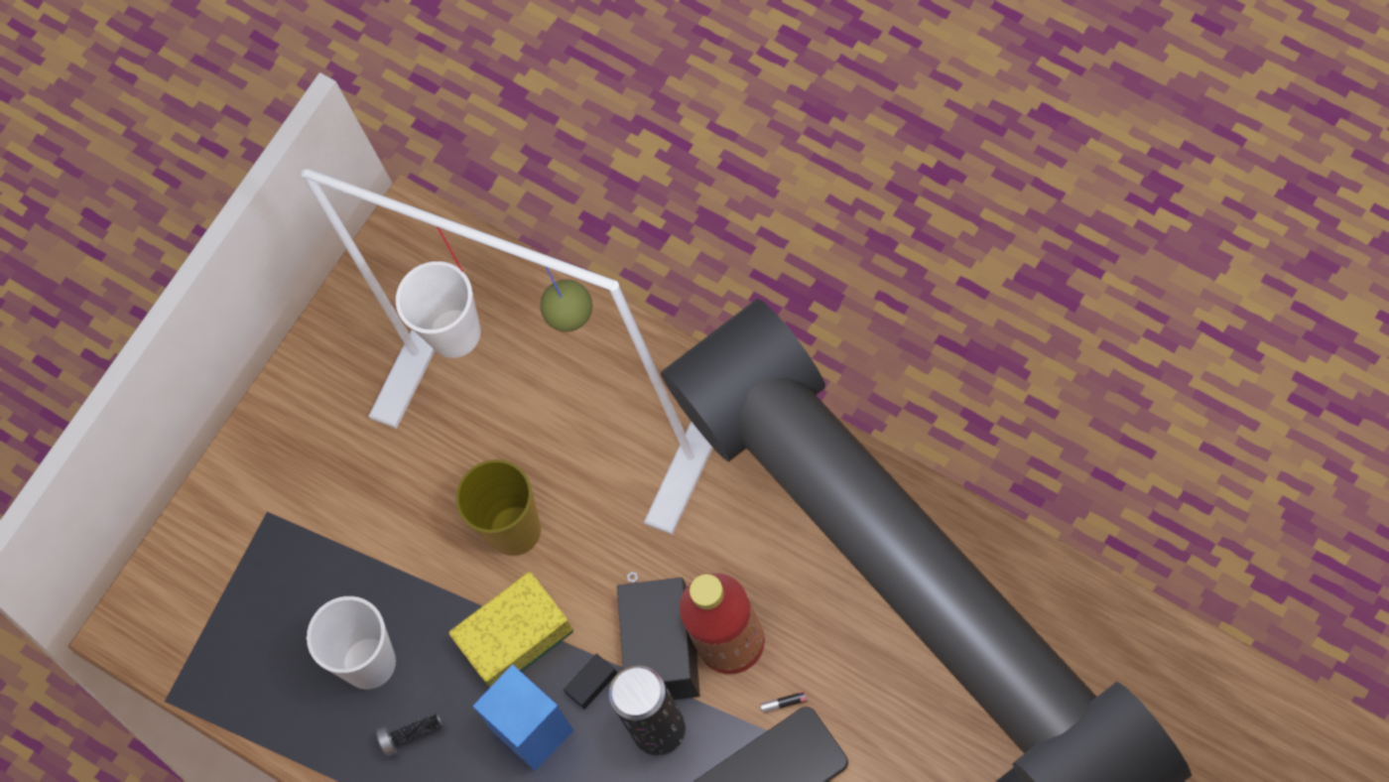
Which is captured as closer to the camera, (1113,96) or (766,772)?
(766,772)

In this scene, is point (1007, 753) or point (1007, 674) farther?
point (1007, 753)

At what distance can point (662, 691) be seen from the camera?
11.159ft

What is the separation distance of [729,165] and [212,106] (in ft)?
2.34

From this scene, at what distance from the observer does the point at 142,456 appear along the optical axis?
369.1cm

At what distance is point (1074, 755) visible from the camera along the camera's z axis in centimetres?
292.6

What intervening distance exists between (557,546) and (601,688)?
159mm

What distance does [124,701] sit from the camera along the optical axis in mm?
3935

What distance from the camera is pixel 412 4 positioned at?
4.88 m

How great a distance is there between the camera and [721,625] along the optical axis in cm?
342.1

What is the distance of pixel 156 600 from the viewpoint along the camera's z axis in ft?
12.00

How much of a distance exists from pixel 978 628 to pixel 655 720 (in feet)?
1.66

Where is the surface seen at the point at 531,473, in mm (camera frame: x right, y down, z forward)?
(-164, 83, 3644)

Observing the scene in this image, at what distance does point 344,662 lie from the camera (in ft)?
11.80

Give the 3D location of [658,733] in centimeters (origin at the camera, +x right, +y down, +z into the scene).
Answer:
(-3.4, 32.6, 345.0)

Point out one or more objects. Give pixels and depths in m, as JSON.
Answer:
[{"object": "sponge", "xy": [512, 629], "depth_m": 3.544}, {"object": "cup", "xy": [352, 642], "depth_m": 3.599}]

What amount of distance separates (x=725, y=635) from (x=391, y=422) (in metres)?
0.46
